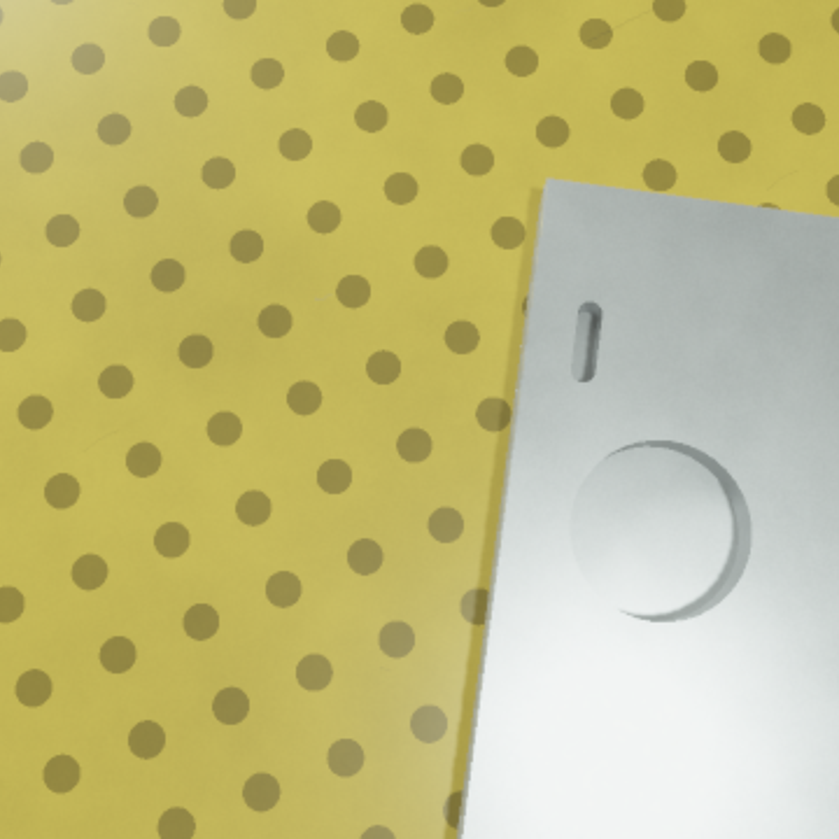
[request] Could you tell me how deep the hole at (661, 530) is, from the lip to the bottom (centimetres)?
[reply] around 1.2 centimeters
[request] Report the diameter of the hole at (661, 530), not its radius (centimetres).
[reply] around 4.3 centimeters
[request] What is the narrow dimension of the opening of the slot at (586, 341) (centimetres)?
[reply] around 0.6 centimeters
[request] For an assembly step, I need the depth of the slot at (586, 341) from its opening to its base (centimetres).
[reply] around 1.0 centimeters
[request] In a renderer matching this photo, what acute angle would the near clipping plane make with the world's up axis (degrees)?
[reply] around 81 degrees
